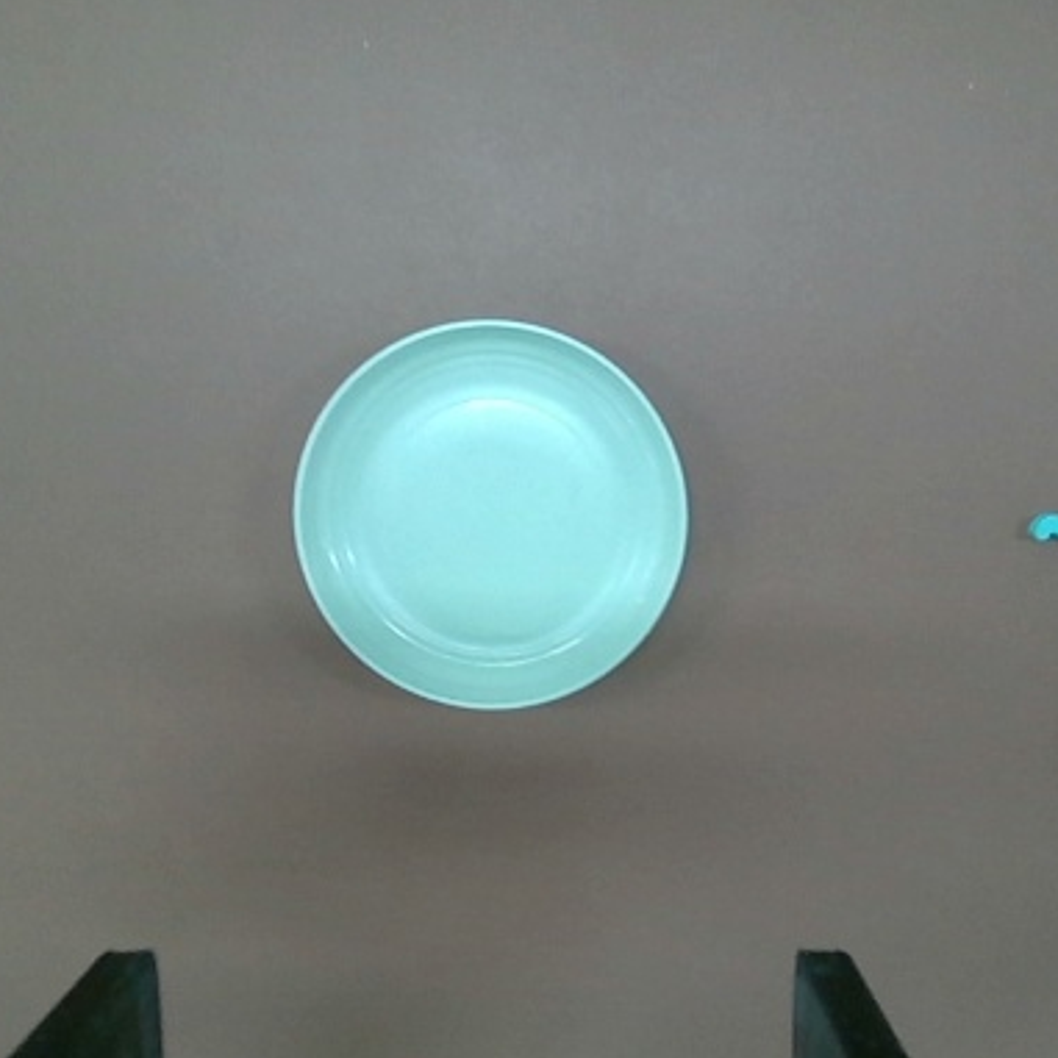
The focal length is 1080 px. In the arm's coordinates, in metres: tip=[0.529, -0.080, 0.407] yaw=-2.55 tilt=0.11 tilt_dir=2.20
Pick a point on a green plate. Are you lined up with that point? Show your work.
Green plate: at (492, 515)
Spot straight below the gripper: (524, 532)
Gap right in the image ≈ -0.016 m
Gap up in the image ≈ 0.010 m
Image right, in the arm's axes = (cos(yaw), sin(yaw)) = (cos(-2.55), sin(-2.55)) = (-0.830, -0.558)
Image up, in the arm's axes = (-sin(yaw), cos(yaw)) = (0.558, -0.830)
Move = gap right × image right + gap up × image up = -0.016 × (-0.830, -0.558) + 0.010 × (0.558, -0.830) = (0.019, 0.001) m
Target = tip + move = (0.529, -0.080) + (0.019, 0.001) = (0.548, -0.079) m
Distance to move = √(0.019² + 0.001²) = 0.019 m
Lined up (within 0.02 m)? 0.019 < 0.02, so yes
